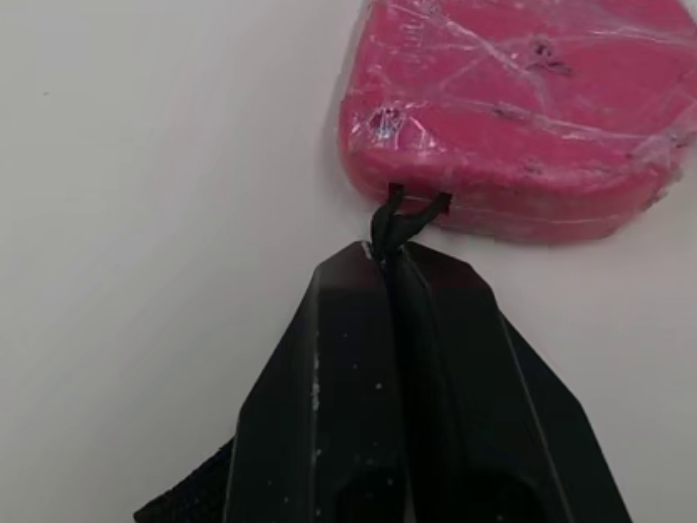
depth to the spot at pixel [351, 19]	13.6 centimeters
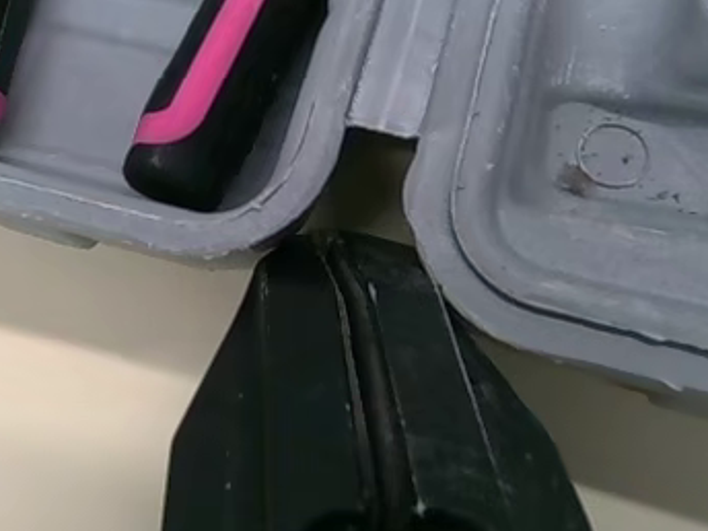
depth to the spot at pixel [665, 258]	8.6 centimeters
